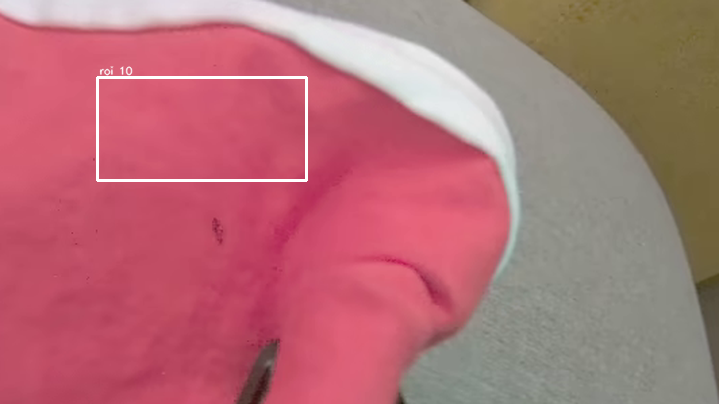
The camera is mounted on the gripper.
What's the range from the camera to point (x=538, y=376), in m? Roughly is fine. 0.21
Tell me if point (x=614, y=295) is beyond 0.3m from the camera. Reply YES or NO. NO.
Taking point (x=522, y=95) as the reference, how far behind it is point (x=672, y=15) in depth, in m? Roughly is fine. 0.07
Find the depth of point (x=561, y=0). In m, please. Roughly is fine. 0.41
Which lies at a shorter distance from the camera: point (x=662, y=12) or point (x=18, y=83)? point (x=18, y=83)
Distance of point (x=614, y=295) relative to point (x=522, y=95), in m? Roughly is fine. 0.10
